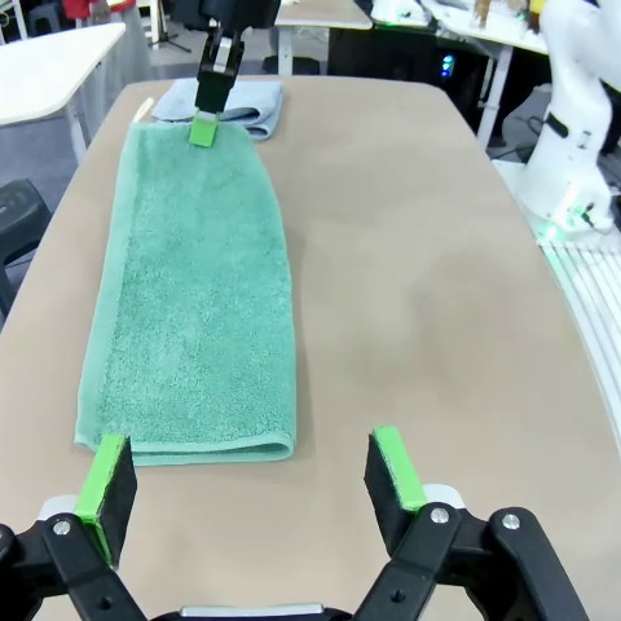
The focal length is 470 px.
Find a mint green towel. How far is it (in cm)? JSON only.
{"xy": [194, 298], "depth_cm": 44.0}
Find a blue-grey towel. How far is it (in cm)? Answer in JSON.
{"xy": [252, 109], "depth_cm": 64.2}
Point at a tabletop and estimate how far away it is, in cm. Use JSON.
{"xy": [421, 285], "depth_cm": 45.4}
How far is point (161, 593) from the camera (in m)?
0.285
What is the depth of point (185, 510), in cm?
32.4
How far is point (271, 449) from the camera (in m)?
0.354
